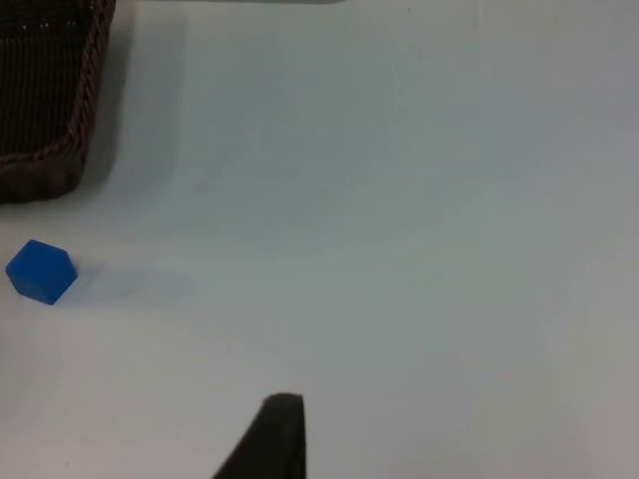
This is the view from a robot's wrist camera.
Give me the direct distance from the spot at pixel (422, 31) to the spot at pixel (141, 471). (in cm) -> Approx. 48.4 cm.
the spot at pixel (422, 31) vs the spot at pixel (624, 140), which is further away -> The spot at pixel (422, 31).
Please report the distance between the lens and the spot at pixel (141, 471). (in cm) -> Approx. 39.9 cm.
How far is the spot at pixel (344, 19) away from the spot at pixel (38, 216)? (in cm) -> Approx. 35.3 cm.
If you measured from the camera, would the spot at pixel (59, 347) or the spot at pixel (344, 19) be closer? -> The spot at pixel (59, 347).
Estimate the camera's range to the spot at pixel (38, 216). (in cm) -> Approx. 53.6 cm.
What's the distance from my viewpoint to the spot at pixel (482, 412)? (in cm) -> Approx. 41.5 cm.
